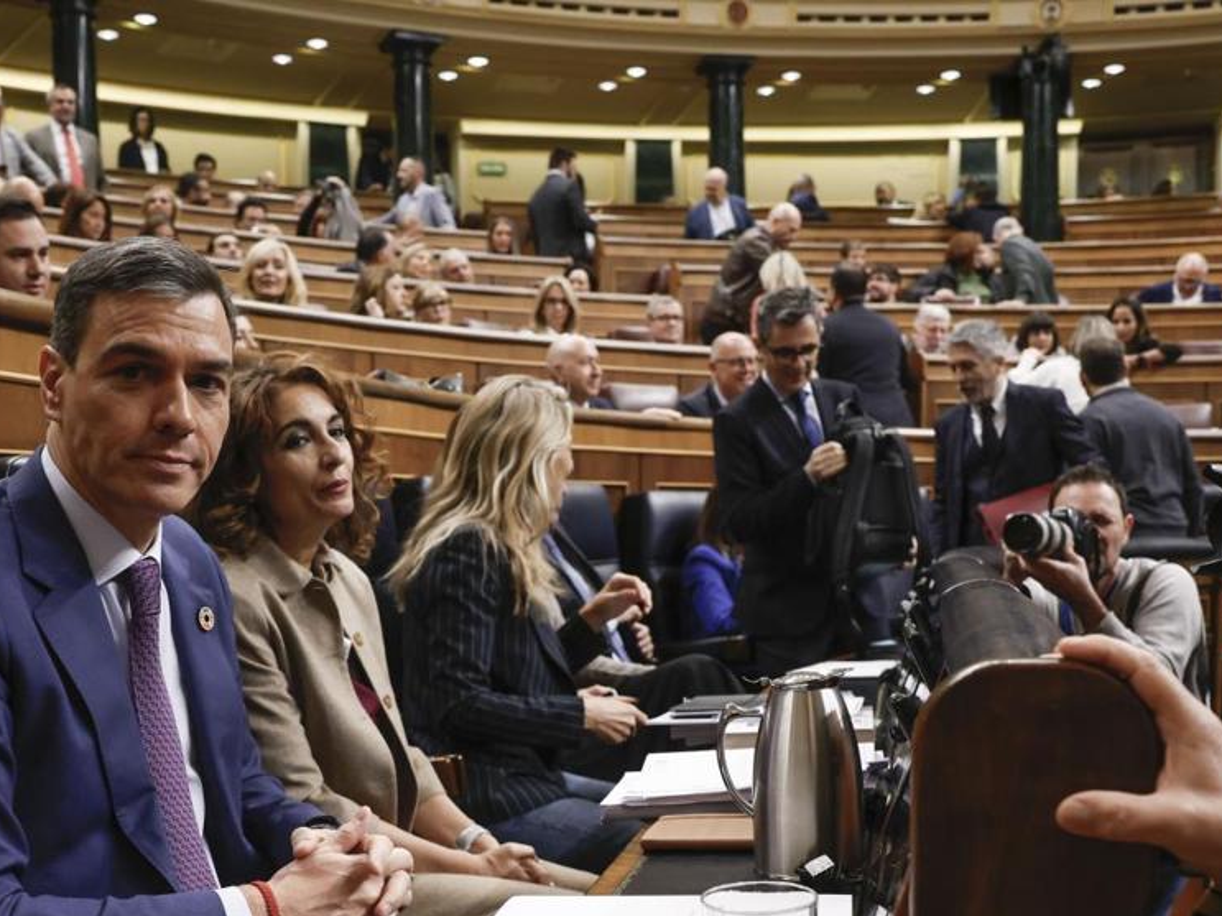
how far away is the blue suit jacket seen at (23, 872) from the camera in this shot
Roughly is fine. around 182 cm
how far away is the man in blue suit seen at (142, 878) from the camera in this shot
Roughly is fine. around 190 cm
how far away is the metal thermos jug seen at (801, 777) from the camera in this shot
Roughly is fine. around 190 cm
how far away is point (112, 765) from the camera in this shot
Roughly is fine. around 187 cm
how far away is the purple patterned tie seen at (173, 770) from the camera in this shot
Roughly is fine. around 198 cm
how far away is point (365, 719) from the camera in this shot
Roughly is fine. around 260 cm
